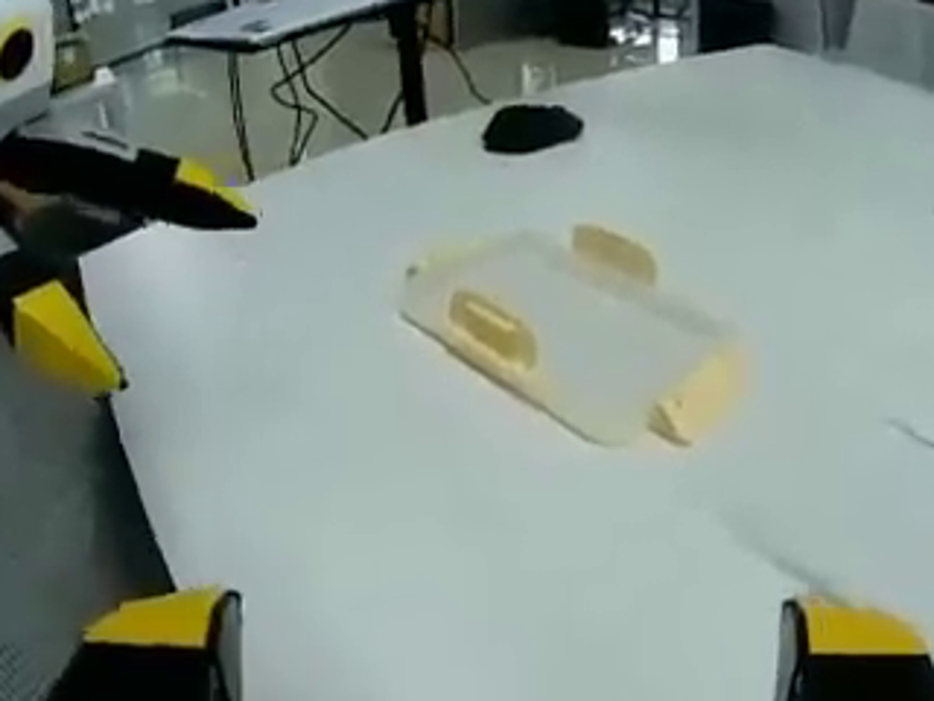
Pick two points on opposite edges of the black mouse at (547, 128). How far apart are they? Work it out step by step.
Physical size ~ 9.5 cm
Edge pixels: (485, 128), (582, 128)
Size in the image = 582 - 485 = 97 px
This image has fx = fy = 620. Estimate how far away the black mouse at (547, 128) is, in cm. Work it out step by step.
Depth = focal length * physical size / size in the image = 620 * 9.5 / 97 = 60.7 cm
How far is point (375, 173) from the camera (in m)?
0.550
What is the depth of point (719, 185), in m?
0.487
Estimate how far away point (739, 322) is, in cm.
33.0
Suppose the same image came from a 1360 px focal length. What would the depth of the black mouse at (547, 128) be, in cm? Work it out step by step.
Depth = focal length * physical size / size in the image = 1360 * 9.5 / 97 = 133.2 cm
